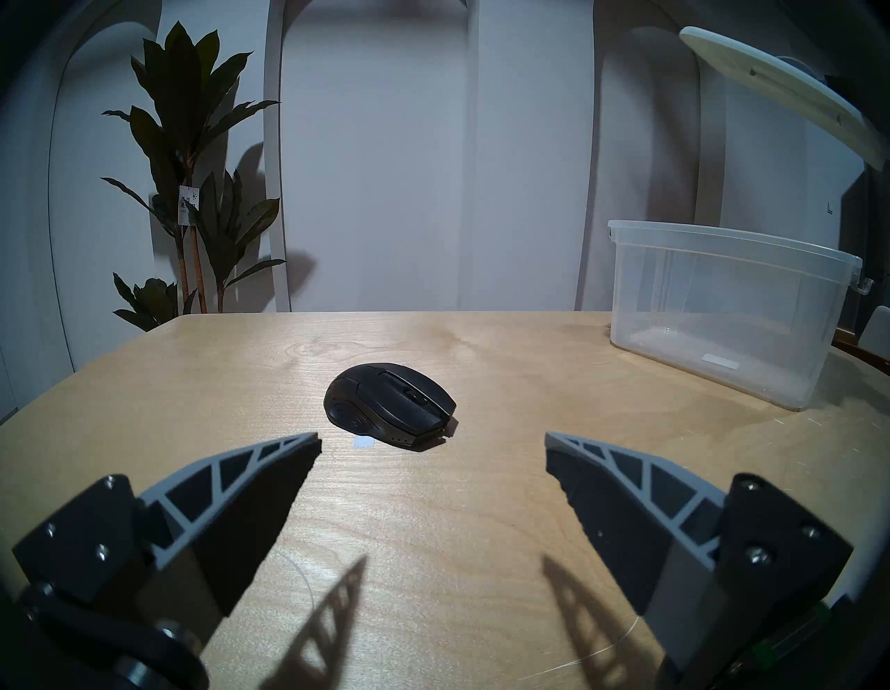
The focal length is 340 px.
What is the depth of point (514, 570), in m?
0.147
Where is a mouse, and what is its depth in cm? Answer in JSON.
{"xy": [389, 405], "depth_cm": 23.5}
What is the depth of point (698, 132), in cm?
150.0
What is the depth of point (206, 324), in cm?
50.5
